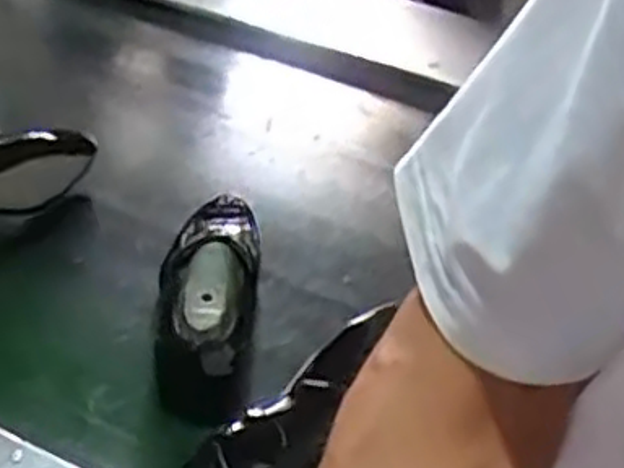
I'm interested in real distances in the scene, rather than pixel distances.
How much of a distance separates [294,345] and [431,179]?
1.674 ft

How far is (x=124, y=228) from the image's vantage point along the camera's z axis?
3.496 feet

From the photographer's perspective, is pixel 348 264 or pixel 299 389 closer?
pixel 299 389

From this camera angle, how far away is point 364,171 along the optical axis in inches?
46.26

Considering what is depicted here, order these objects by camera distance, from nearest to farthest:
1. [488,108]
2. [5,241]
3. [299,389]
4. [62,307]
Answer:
[488,108], [299,389], [62,307], [5,241]

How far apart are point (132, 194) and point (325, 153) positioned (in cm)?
23.9

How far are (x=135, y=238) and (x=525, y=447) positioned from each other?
0.716m

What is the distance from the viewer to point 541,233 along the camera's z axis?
35.4 cm

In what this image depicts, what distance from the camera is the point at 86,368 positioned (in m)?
0.876

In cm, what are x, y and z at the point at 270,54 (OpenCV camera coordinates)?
(-5.7, -24.3, 137.5)

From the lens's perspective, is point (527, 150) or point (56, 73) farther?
point (56, 73)

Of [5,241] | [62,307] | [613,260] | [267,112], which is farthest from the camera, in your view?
[267,112]

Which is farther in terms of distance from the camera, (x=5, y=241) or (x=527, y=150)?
(x=5, y=241)

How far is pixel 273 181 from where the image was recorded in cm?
117.3

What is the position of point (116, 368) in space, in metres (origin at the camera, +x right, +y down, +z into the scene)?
(-0.175, 0.120, 0.882)

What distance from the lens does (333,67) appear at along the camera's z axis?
1.291 meters

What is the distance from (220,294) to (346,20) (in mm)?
775

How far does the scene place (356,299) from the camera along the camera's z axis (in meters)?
1.014

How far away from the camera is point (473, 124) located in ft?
1.299

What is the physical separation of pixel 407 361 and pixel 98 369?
1.753 ft

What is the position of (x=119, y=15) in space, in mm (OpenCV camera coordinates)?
(-279, -315, 1460)

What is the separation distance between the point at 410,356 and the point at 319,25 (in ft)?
3.792

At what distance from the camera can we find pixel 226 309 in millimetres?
828
